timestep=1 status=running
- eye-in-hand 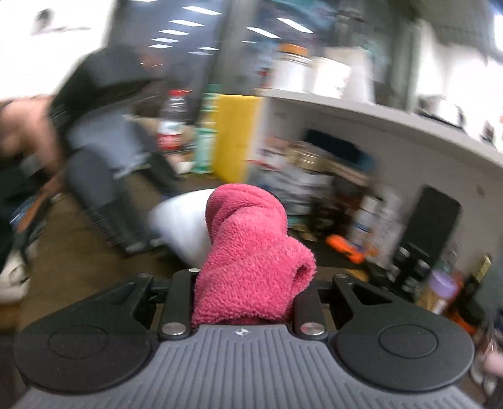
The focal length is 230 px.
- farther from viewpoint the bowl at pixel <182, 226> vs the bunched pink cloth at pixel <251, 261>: the bowl
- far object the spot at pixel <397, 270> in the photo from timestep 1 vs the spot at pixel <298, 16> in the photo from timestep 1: the spot at pixel <298, 16> in the photo from timestep 1
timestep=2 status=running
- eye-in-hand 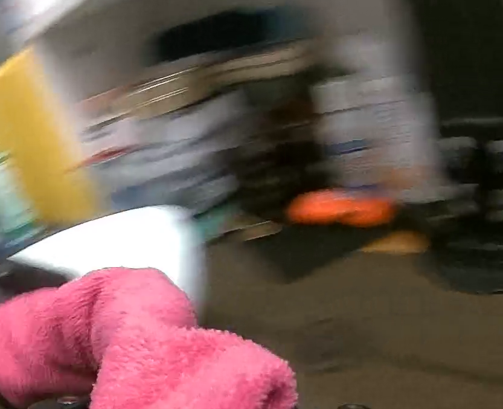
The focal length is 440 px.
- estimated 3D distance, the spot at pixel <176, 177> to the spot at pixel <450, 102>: 220 mm
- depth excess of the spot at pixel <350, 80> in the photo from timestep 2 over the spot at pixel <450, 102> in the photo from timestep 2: 120 mm
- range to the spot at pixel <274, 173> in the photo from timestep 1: 427 mm
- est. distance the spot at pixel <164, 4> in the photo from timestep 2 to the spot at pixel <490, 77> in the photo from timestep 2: 401 mm
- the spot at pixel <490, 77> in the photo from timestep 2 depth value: 213 mm
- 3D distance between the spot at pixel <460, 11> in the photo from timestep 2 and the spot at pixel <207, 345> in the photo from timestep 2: 219 mm
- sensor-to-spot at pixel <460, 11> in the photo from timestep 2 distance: 206 mm
